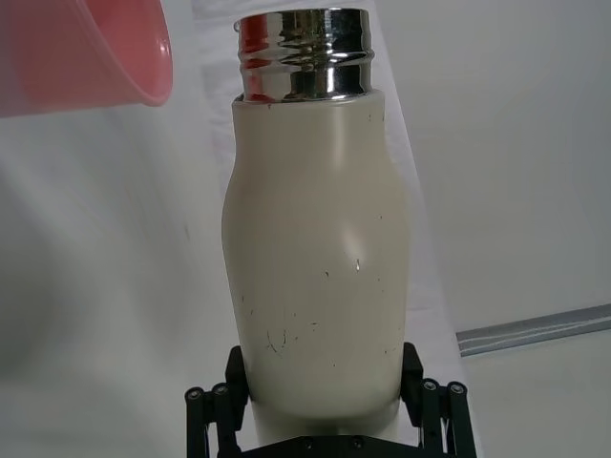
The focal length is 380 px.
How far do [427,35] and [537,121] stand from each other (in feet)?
0.924

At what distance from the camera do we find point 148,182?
310 mm

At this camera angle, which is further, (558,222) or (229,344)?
(558,222)

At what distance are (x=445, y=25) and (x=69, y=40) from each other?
0.822 metres

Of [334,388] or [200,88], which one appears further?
[200,88]

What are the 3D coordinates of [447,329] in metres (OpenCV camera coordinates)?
(0.208, 0.142, 0.562)

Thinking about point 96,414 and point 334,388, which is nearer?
point 334,388

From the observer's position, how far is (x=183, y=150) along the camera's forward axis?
428mm

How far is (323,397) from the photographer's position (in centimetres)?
14.1

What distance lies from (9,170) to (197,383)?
231 millimetres

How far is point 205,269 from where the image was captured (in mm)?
422

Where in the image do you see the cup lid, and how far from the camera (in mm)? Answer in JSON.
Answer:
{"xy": [96, 57], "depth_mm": 90}

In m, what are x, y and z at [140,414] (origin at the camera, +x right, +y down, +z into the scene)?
(-0.102, 0.110, 0.227)

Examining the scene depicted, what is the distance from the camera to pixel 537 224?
764 mm

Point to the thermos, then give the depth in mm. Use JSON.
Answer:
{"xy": [315, 259], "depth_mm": 119}

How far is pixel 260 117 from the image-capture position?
0.362 ft

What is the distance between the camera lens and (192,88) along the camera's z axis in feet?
1.723

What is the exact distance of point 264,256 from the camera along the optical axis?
0.402 ft

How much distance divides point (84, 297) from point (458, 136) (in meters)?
0.738
